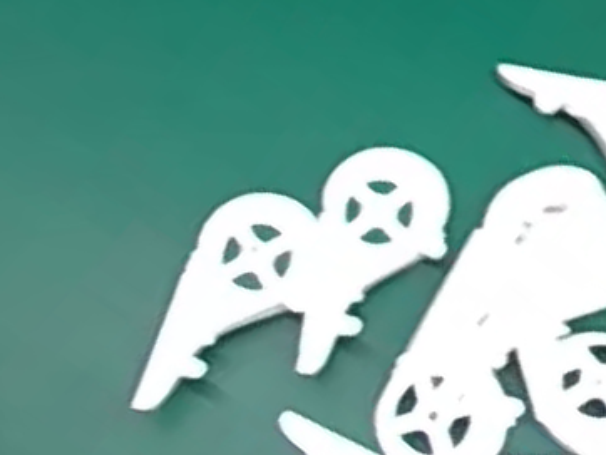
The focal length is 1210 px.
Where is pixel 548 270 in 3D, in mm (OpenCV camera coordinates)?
(89, 16, 435)

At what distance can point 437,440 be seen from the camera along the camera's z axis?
41.7 cm

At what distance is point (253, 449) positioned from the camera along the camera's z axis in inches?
17.02

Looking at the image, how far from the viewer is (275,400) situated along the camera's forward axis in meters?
0.434

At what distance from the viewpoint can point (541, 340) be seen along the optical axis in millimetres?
424

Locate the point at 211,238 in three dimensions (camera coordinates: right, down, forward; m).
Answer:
(-0.035, 0.004, 0.462)

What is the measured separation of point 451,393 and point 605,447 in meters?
0.056

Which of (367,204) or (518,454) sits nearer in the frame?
(518,454)

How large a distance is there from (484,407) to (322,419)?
0.190ft

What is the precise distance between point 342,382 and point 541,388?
7.1 centimetres

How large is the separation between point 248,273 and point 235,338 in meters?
0.027

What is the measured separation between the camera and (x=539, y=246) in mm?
444

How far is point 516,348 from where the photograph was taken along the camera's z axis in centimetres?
42.1

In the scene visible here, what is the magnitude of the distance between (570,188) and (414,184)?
6.1 centimetres

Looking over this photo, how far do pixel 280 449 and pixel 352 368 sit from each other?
0.126ft

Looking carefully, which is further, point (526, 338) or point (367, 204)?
point (367, 204)

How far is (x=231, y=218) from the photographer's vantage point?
1.527ft

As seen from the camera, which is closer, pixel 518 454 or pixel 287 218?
pixel 518 454

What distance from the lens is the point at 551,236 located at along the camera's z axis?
17.42 inches

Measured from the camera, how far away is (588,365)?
1.387ft

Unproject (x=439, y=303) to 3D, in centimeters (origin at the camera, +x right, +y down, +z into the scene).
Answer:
(5.0, 2.8, 44.0)
